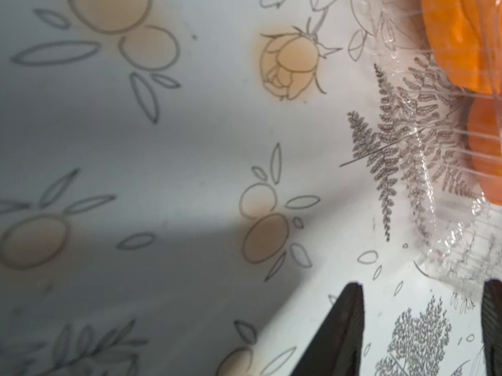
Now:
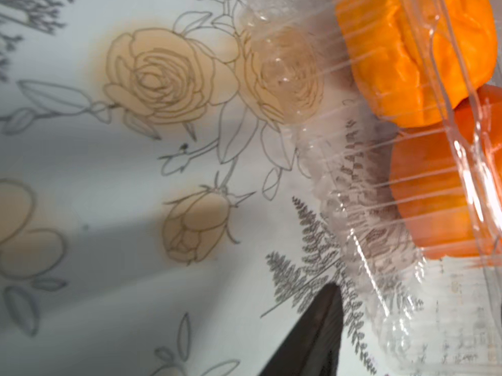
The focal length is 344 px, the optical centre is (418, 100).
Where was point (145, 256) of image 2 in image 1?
[245, 80]
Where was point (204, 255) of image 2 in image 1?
[295, 95]
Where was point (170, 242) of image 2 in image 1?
[266, 74]
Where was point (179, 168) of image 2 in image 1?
[275, 4]
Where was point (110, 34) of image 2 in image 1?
out of view
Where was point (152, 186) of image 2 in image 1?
[252, 15]
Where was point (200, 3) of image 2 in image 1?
out of view
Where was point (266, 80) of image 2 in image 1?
out of view
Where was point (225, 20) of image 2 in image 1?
out of view
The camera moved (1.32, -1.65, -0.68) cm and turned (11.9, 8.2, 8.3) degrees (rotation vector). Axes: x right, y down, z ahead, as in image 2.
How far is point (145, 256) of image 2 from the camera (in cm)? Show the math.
In image 1: (245, 80)
Lens distortion: small, but non-square pixels can throw off triangulation
Estimated depth: about 8.5 cm
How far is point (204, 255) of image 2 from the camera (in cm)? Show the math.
In image 1: (295, 95)
Lens distortion: small, but non-square pixels can throw off triangulation
Estimated depth: about 9.6 cm
